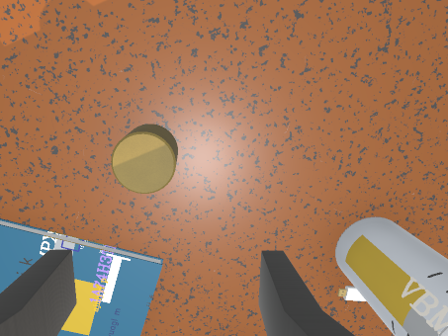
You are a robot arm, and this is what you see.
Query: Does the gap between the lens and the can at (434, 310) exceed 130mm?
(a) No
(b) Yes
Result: (b) Yes
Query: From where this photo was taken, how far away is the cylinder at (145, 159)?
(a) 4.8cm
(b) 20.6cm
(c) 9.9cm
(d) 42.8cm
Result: (b) 20.6cm
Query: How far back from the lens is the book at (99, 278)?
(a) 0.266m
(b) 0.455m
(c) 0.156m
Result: (a) 0.266m
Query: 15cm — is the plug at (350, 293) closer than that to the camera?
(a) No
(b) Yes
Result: (a) No
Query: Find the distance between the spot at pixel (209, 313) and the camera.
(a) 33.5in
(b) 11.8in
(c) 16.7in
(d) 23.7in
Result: (b) 11.8in
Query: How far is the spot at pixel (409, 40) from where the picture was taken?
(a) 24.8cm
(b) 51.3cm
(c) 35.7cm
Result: (a) 24.8cm
